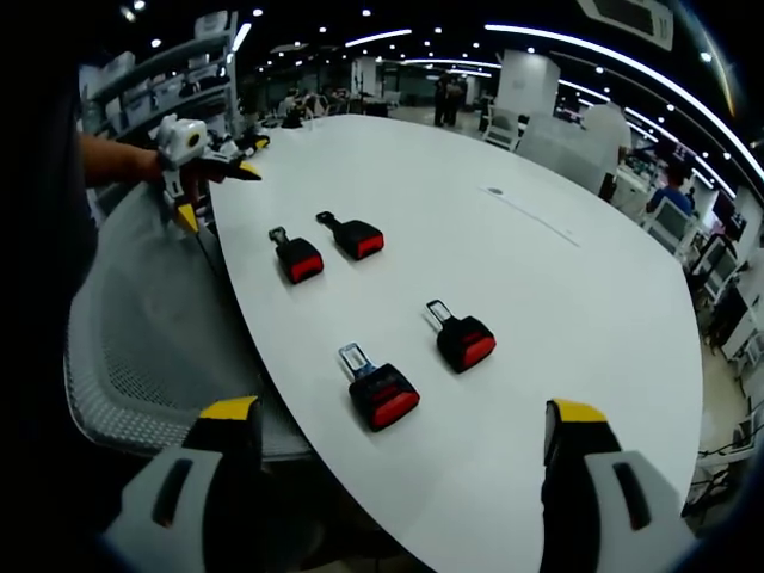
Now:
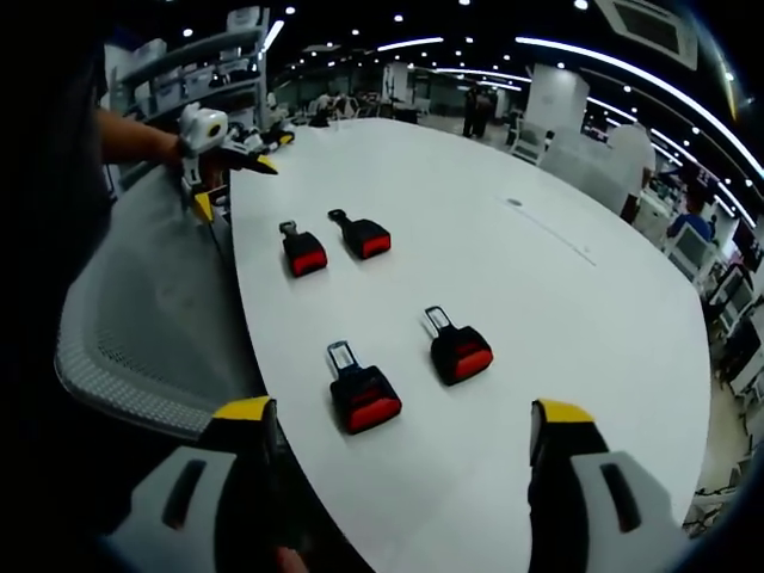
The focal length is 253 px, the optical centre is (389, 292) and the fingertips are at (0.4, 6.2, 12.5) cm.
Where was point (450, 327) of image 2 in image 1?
[452, 319]
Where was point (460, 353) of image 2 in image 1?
[466, 343]
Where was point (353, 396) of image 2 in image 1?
[373, 395]
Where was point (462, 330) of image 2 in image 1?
[464, 320]
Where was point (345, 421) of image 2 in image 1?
[368, 420]
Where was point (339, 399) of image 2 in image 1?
[360, 400]
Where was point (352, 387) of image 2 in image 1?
[370, 387]
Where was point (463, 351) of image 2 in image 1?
[469, 340]
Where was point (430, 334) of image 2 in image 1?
[434, 328]
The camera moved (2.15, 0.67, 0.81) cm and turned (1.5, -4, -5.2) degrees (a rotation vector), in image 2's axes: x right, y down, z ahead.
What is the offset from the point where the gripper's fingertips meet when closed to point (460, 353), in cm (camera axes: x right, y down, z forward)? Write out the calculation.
In image 1: (466, 343)
Lens distortion: small
With the camera's turn undone = (466, 343) rotated by (-1.5, 4, 5.2) degrees = (481, 359)
Disparity in x = 481 - 460 = 21 px
Pixels from centre = 481 - 389 = 92 px
Depth = (focal length * move right - pixels from centre * move ahead) / disparity = (253 * 2.15 - 92 * 0.81) / 21 = (543.95 - 74.52) / 21 = 469.43 / 21 = 22.4 cm
Right of the camera ~ 6.6 cm
Down from the camera ~ 5.7 cm
Offset = (right, down, depth) - fingertips = (6.6, 5.7, 22.4) - (0.4, 6.2, 12.5) = (6.2, -0.5, 9.9) cm
Between the fingers? no
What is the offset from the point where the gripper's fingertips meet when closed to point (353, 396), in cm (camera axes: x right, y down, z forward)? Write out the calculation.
In image 1: (373, 395)
Lens distortion: small
With the camera's turn undone = (373, 395) rotated by (-1.5, 4, 5.2) degrees = (381, 401)
Disparity in x = 381 - 353 = 28 px
Pixels from centre = 381 - 389 = -8 px
Depth = (focal length * move right - pixels from centre * move ahead) / disparity = (253 * 2.15 - (-8) * 0.81) / 28 = (543.95 - (-6.48)) / 28 = 550.43 / 28 = 19.7 cm
Right of the camera ~ -3.0 cm
Down from the camera ~ 8.6 cm
Offset = (right, down, depth) - fingertips = (-3.0, 8.6, 19.7) - (0.4, 6.2, 12.5) = (-3.4, 2.4, 7.2) cm
Between the fingers? no
